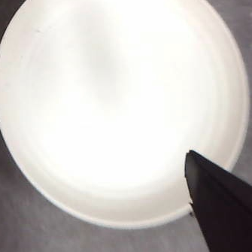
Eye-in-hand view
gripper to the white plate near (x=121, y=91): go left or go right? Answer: Right, no doubt.
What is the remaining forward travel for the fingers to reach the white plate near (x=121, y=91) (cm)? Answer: Still 16.3 centimeters.
